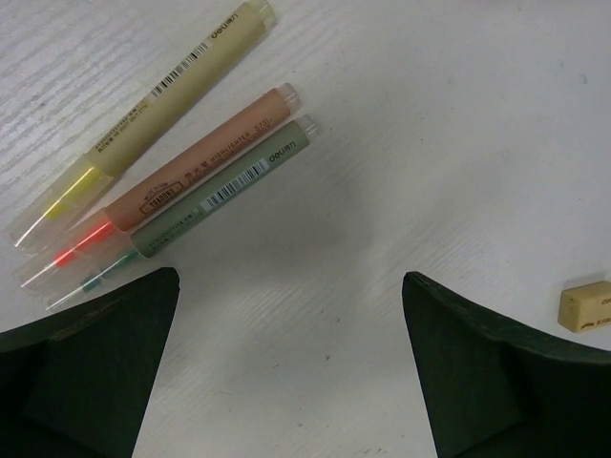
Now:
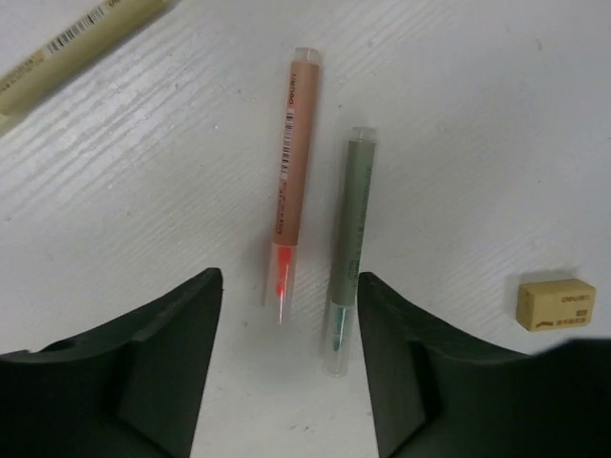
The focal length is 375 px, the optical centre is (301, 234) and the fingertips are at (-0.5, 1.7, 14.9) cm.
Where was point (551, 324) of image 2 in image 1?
[592, 325]
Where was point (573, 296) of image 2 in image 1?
[609, 298]
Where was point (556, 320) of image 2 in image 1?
[596, 320]
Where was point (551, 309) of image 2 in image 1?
[593, 311]
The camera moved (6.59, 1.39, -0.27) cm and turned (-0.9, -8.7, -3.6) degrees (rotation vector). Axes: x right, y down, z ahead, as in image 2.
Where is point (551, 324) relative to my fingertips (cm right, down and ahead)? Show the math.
Match in image 1: (592, 325)
Lens distortion: small
With the camera's turn undone = (592, 325) rotated by (0.9, 8.7, 3.6) degrees = (687, 354)
Disparity in x = 687 - 551 = 136 px
Pixels from centre = 687 - 301 = 386 px
Depth = (focal length * move right - pixels from centre * move ahead) / disparity = (375 * 6.59 - 386 * (-0.27)) / 136 = (2471.25 - (-104.22)) / 136 = 2575.47 / 136 = 18.9 cm
Right of the camera ~ 12.8 cm
Down from the camera ~ 4.6 cm
Offset = (right, down, depth) - fingertips = (12.8, 4.6, 18.9) - (-0.5, 1.7, 14.9) = (13.3, 2.9, 4.0) cm
Between the fingers? no
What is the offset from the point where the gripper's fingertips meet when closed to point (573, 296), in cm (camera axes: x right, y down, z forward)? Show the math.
Match in image 1: (609, 298)
Lens distortion: small
With the camera's turn undone = (609, 298) rotated by (0.9, 8.7, 3.6) degrees = (712, 325)
Disparity in x = 712 - 573 = 139 px
Pixels from centre = 712 - 301 = 411 px
Depth = (focal length * move right - pixels from centre * move ahead) / disparity = (375 * 6.59 - 411 * (-0.27)) / 139 = (2471.25 - (-110.97)) / 139 = 2582.22 / 139 = 18.6 cm
Right of the camera ~ 13.7 cm
Down from the camera ~ 3.1 cm
Offset = (right, down, depth) - fingertips = (13.7, 3.1, 18.6) - (-0.5, 1.7, 14.9) = (14.2, 1.4, 3.7) cm
Between the fingers? no
